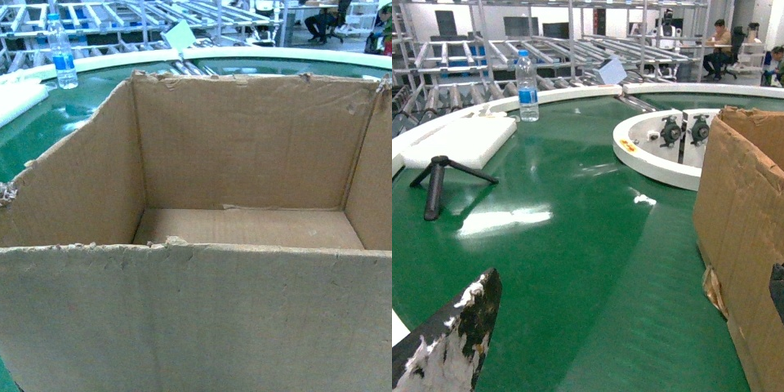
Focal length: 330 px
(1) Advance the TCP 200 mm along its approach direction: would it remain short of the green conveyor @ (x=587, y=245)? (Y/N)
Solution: Y
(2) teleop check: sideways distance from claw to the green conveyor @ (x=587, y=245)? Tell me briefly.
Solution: About 43 mm to the left.
